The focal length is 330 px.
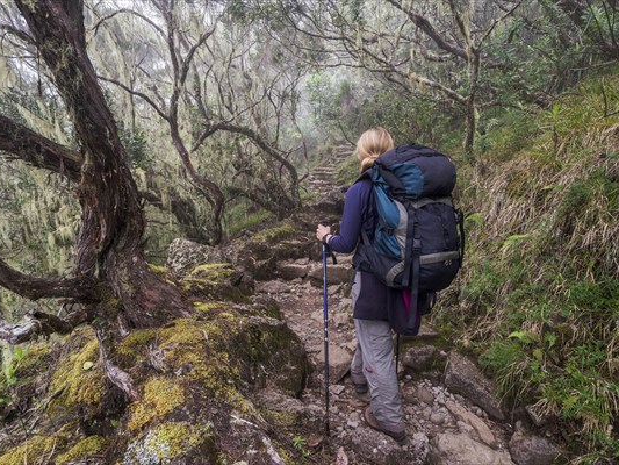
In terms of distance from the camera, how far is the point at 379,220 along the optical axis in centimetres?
263

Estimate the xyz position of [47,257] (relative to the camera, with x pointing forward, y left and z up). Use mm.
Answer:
(6789, 5509, -523)

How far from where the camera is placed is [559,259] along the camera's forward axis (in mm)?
3581

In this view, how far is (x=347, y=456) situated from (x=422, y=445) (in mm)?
669

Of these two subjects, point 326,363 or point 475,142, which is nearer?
point 326,363

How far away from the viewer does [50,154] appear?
278 centimetres

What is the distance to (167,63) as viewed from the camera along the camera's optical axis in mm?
9721

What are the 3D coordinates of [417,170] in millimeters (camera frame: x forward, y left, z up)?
(2456, -786, 454)

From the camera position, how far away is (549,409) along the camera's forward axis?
2793 millimetres

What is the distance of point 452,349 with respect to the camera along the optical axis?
3757 millimetres

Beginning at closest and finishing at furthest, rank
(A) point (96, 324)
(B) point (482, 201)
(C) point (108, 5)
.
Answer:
(A) point (96, 324)
(B) point (482, 201)
(C) point (108, 5)

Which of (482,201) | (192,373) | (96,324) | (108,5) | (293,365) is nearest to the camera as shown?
(192,373)

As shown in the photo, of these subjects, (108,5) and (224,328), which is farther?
(108,5)

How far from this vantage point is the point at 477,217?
461cm

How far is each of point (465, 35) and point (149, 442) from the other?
6.55m

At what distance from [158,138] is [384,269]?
7.46 m

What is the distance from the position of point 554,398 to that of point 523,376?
1.00 ft

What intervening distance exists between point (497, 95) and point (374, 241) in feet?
18.4

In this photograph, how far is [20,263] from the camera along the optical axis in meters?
6.45

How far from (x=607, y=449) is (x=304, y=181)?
11767 mm

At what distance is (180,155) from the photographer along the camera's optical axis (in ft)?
23.0

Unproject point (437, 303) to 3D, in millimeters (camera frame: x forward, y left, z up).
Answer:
(4375, -1654, -927)

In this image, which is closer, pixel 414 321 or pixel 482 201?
pixel 414 321
